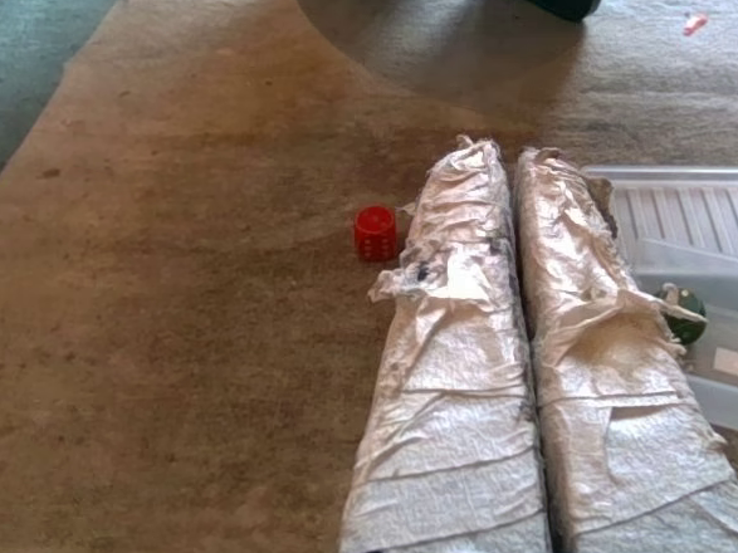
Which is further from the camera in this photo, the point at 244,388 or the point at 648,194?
the point at 648,194

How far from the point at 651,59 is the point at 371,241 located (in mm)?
602

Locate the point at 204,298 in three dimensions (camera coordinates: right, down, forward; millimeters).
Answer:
(-190, 24, 959)

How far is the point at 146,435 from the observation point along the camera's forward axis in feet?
2.778

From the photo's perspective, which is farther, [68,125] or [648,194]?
[68,125]

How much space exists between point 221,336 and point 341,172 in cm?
29.3

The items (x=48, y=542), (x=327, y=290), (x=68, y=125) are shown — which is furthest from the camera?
(x=68, y=125)

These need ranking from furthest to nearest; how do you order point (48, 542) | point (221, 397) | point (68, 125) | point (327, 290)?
1. point (68, 125)
2. point (327, 290)
3. point (221, 397)
4. point (48, 542)

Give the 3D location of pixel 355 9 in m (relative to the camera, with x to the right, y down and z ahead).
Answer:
(-0.024, -0.458, 1.365)

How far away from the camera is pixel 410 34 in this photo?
1.308 m

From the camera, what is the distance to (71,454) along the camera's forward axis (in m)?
0.838

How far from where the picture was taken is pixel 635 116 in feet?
3.729

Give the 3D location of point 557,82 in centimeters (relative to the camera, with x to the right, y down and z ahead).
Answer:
(28.7, -29.6, 119.7)

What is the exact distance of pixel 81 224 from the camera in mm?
1051

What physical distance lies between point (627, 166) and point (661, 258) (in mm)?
219

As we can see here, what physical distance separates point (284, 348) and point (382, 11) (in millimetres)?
705

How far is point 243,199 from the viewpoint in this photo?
1065mm

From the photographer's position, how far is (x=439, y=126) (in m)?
1.142

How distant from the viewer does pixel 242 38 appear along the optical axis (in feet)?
4.331

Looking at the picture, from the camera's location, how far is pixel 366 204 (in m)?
1.042

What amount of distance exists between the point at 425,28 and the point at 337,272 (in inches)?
21.66

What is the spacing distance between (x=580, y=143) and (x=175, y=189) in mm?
551

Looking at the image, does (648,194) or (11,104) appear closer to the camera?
(648,194)
